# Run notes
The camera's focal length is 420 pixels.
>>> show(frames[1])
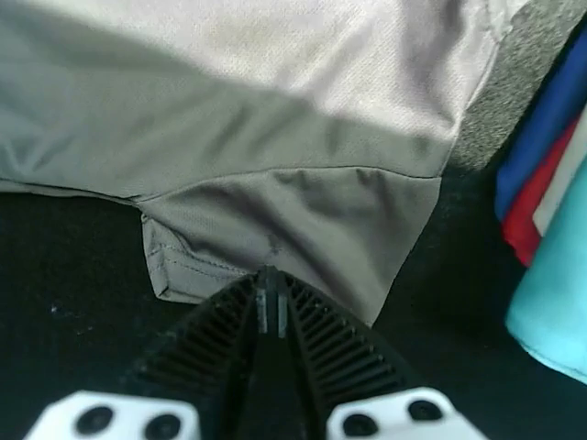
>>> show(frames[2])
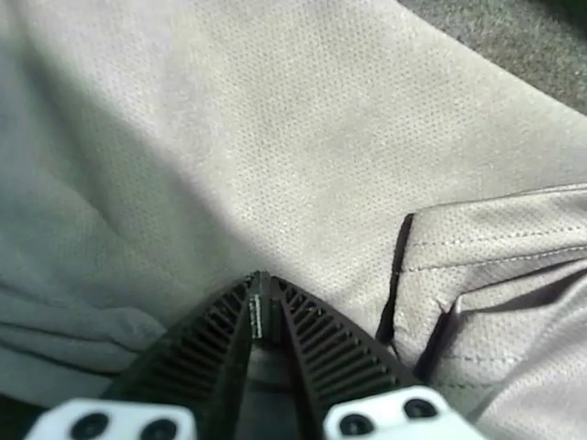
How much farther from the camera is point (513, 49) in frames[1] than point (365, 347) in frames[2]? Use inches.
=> 3.3 inches
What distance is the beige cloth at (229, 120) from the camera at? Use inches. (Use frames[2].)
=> ~5.1 inches
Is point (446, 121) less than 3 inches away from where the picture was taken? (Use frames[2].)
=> no
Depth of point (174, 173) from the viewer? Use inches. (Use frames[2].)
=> ~5.0 inches
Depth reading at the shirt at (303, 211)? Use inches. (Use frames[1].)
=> ~7.6 inches
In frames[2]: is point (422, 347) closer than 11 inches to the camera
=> yes
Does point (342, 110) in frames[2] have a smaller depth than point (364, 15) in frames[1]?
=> yes
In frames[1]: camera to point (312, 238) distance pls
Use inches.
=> ~7.8 inches
